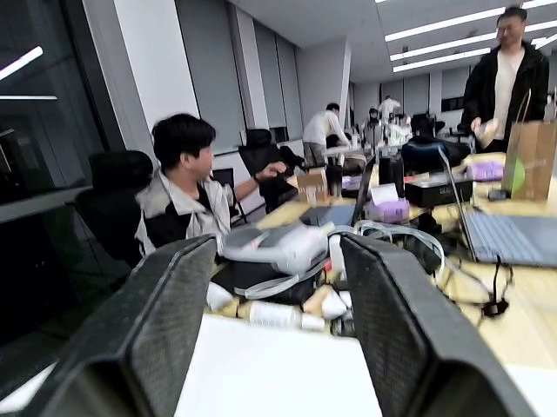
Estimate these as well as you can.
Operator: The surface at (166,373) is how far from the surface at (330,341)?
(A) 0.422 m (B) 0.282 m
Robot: (A) 0.422 m
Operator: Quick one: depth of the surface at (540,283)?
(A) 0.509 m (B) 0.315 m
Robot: (A) 0.509 m
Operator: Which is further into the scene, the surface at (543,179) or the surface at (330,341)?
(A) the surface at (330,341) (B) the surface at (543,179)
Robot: (B) the surface at (543,179)
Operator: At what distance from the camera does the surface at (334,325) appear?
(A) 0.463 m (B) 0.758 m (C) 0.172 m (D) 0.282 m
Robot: (A) 0.463 m
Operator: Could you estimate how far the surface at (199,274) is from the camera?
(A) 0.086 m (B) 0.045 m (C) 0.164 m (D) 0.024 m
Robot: (A) 0.086 m
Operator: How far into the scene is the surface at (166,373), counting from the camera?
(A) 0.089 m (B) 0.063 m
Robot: (B) 0.063 m
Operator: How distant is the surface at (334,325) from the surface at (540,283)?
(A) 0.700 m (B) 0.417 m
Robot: (B) 0.417 m
